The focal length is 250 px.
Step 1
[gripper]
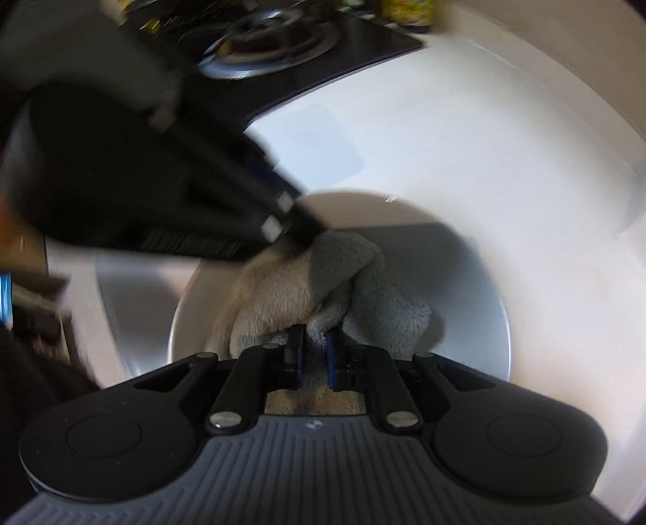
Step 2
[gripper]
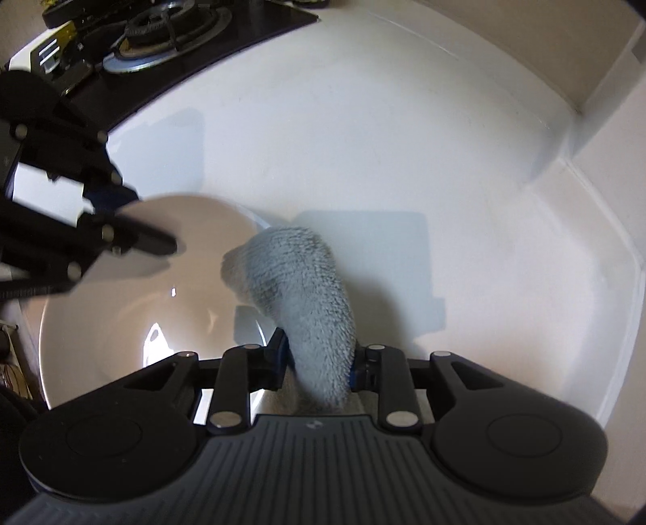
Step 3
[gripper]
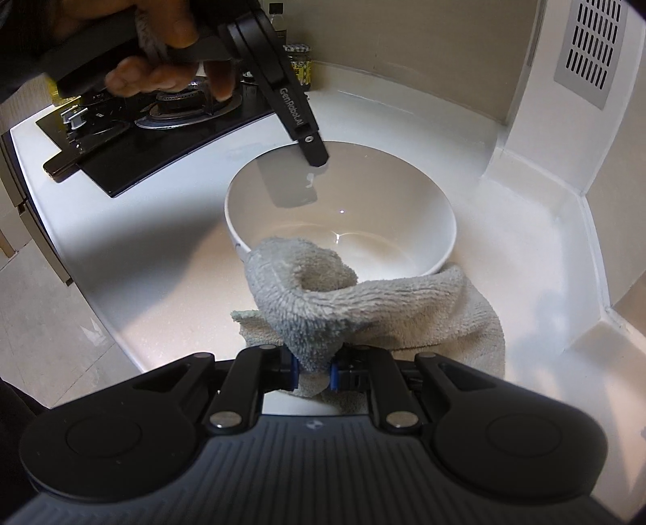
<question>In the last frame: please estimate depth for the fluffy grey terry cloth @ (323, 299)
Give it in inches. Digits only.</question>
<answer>3.9</answer>
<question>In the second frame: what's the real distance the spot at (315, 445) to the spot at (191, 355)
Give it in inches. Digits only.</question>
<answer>2.2</answer>
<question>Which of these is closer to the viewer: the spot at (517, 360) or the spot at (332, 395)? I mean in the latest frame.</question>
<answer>spot at (332, 395)</answer>
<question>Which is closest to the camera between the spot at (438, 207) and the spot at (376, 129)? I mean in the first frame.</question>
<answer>spot at (438, 207)</answer>
